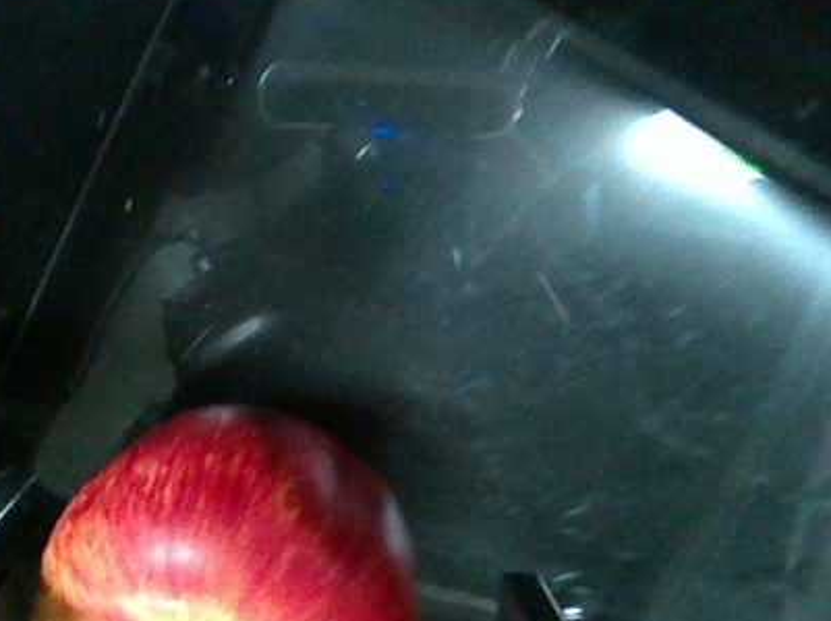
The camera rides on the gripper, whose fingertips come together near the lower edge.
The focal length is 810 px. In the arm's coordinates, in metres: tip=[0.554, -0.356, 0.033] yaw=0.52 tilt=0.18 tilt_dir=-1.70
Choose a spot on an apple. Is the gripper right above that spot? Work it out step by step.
Apple: pixel (228, 605)
Where the gripper would land: (261, 616)
Error right in the image: about 0.000 m
Error up in the image: about 0.023 m
Image right, in the arm's axes = (cos(yaw), sin(yaw)) = (cos(0.52), sin(0.52)) = (0.868, 0.497)
Image up, in the arm's axes = (-sin(yaw), cos(yaw)) = (-0.497, 0.868)
Move = error right * image right + error up * image up = 0.000 * (0.868, 0.497) + 0.023 * (-0.497, 0.868) = (-0.011, 0.020) m
New position = tip + move = (0.554, -0.356) + (-0.011, 0.020) = (0.543, -0.336) m
Length of the move = sqrt((-0.011)^2 + 0.020^2) = 0.023 m
Lined up (within 0.02 m)? 0.023 >= 0.02, so no
